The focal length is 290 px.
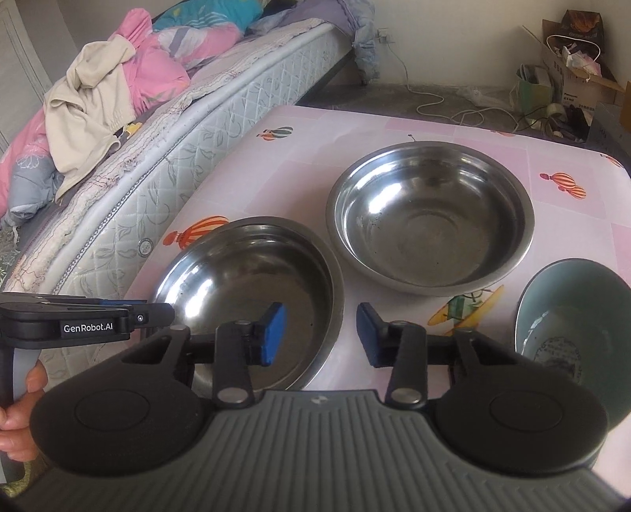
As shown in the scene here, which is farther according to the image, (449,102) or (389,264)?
(449,102)

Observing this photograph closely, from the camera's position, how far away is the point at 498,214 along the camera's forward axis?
219mm

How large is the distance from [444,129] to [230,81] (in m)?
0.594

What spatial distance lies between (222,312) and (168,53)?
0.937m

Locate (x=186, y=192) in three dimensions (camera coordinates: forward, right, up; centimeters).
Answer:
(65.9, -32.1, 11.5)

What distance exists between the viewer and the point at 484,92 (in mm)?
1241

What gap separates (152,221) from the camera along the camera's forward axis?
1.914ft

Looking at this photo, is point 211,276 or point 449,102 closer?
point 211,276

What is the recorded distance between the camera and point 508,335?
0.178 m

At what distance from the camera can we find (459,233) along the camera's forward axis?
241 mm

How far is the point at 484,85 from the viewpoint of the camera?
1.281 m

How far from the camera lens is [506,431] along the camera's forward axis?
39 millimetres

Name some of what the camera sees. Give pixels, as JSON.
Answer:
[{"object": "teal ceramic bowl", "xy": [572, 315]}]

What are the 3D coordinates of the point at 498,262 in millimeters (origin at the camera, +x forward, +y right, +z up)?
(190, 133, -17)

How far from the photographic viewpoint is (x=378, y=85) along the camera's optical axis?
5.074 feet

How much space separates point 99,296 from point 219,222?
389 mm

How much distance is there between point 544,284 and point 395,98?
1514 millimetres

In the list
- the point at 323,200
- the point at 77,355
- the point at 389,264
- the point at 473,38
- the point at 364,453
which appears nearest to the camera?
the point at 364,453
